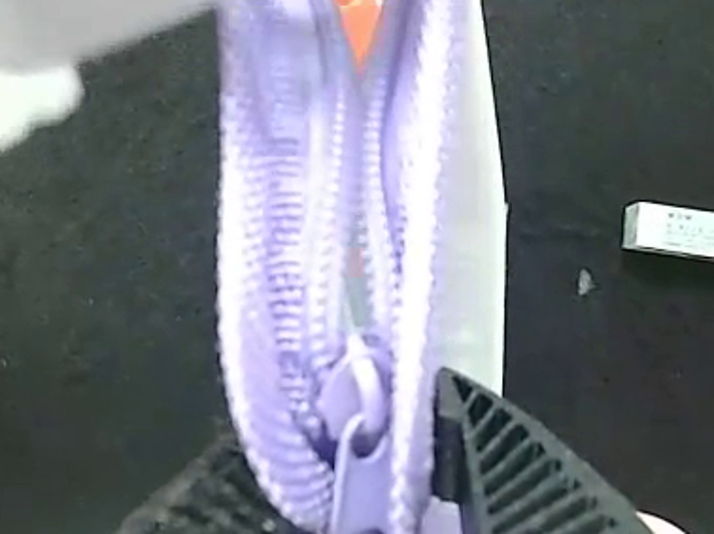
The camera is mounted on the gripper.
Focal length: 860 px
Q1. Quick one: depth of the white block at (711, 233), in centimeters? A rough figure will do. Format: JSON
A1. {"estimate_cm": 29}

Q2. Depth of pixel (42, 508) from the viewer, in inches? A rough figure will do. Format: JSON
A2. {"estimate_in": 11}

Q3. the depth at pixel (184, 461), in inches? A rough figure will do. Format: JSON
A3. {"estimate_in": 11}

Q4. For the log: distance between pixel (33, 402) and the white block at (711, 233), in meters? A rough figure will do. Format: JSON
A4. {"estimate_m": 0.23}

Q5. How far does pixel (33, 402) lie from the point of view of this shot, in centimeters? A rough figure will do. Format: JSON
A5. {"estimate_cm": 29}

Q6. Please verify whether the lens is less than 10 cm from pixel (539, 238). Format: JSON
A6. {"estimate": false}

